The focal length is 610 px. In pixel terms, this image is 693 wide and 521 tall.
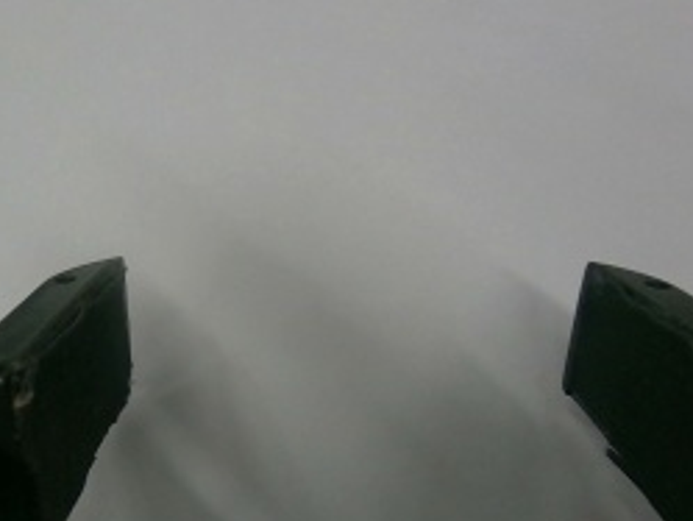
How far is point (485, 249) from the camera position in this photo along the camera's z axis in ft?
0.45

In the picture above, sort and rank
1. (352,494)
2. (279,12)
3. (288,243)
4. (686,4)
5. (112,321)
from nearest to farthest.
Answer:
1. (112,321)
2. (352,494)
3. (288,243)
4. (279,12)
5. (686,4)

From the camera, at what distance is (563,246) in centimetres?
14.0

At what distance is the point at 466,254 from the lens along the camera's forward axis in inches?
5.33

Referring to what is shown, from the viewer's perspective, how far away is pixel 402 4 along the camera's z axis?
0.591 feet

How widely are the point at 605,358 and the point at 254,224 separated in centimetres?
7.4

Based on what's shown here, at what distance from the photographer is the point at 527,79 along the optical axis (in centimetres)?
16.9

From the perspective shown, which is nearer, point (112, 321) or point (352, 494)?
point (112, 321)

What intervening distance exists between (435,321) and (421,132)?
5.2cm

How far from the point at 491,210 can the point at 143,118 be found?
0.09 metres

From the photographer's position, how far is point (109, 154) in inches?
5.42

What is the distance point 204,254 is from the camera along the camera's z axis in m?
0.13

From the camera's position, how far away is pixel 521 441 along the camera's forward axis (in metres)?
0.12

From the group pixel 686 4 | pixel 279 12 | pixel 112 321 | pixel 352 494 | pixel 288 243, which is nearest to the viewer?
pixel 112 321

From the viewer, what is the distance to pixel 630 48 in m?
0.18

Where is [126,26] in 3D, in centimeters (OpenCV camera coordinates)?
(-6.1, -6.4, 16.2)

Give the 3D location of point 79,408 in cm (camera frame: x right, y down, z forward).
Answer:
(-3.3, 1.8, 7.2)

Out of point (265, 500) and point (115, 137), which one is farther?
point (115, 137)

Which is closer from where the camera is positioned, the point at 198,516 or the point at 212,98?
the point at 198,516

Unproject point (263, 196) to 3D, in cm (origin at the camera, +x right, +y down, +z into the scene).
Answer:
(-1.9, -1.5, 13.7)

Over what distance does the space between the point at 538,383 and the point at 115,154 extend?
105 mm

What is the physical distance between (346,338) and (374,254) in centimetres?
2.1

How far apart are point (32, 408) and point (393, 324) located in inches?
3.01
